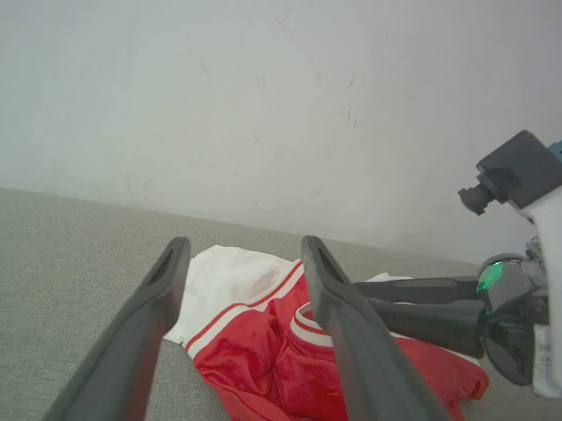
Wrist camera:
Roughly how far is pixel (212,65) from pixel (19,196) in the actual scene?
36.9 cm

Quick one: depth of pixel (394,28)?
51.4 cm

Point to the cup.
not in this picture

